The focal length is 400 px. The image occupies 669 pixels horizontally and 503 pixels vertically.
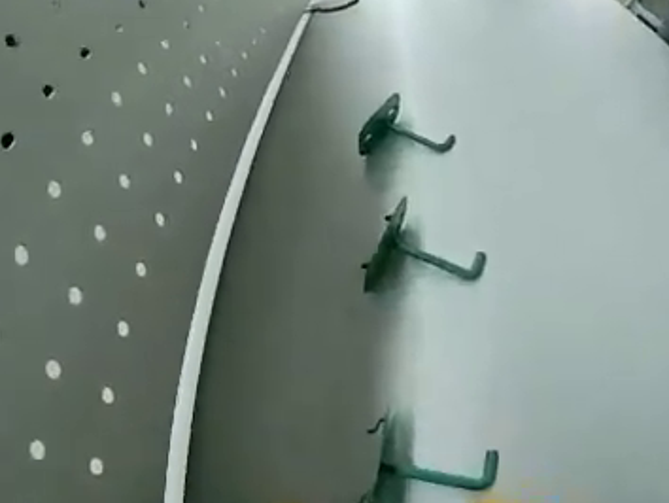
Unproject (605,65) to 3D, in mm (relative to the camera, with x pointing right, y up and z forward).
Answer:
(194, 152, 227)

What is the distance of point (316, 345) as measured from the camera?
16.1 centimetres

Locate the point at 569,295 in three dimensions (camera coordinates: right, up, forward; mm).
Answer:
(94, -15, 140)

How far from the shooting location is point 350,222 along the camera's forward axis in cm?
19.5

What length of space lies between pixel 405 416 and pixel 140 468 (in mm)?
105

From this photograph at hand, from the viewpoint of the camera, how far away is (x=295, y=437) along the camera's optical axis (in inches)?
5.53

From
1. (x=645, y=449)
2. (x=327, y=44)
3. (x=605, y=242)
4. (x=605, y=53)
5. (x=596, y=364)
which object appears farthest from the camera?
(x=327, y=44)

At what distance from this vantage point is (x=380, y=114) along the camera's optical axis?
211 millimetres

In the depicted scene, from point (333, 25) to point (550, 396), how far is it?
38.7 centimetres

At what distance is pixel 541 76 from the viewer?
0.757 feet

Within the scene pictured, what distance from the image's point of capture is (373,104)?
25.2 centimetres

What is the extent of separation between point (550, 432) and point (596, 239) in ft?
0.29

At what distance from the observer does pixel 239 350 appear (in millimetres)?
171

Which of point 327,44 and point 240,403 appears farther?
point 327,44

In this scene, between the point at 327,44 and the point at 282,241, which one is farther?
the point at 327,44

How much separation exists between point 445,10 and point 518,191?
0.26 metres

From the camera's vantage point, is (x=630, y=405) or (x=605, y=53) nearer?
(x=630, y=405)

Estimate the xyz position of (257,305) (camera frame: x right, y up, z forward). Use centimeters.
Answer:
(-3.6, -2.4, 18.2)

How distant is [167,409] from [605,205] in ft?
0.72

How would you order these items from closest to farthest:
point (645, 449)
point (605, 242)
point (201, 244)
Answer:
point (645, 449) → point (605, 242) → point (201, 244)

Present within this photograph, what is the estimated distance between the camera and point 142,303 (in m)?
0.15

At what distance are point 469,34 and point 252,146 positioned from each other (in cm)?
20.0

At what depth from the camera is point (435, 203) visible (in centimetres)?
18.6
